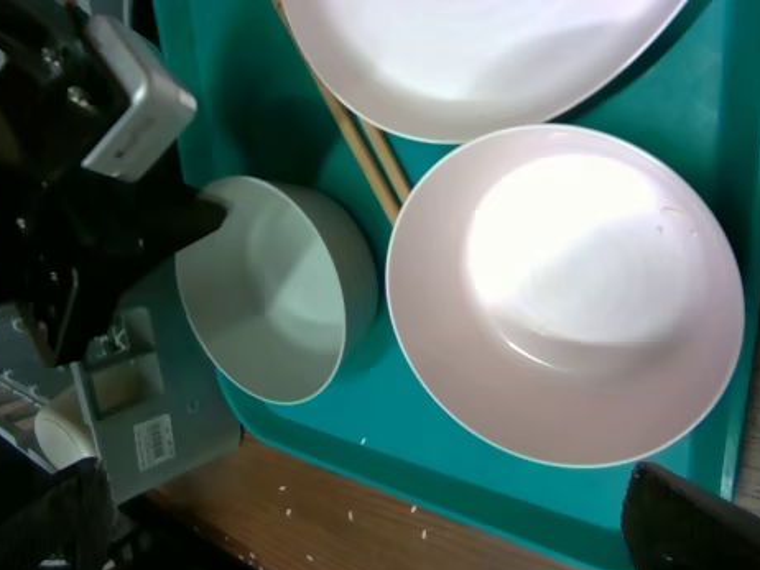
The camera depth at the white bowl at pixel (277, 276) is 325 millimetres.
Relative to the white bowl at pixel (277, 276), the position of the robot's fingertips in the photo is lower.
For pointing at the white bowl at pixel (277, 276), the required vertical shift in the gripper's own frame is down.
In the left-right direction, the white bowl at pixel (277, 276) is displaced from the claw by 55 millimetres left.
